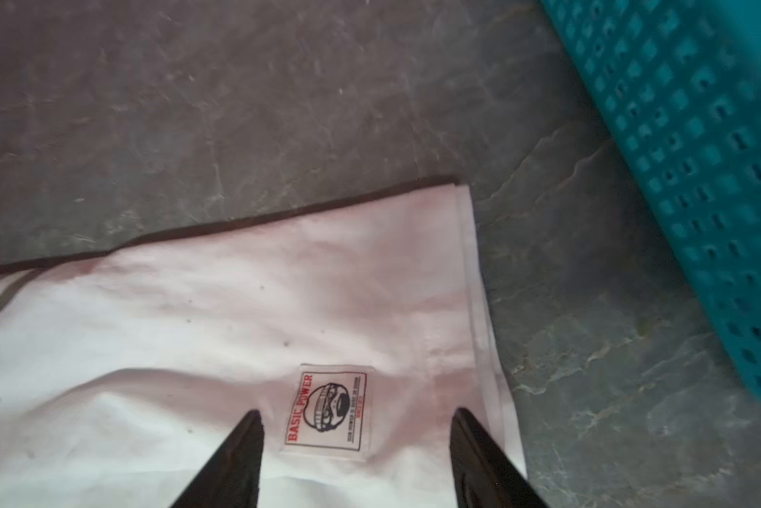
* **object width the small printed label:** 3.9 cm
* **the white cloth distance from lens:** 18.9 cm
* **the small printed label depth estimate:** 16.3 cm
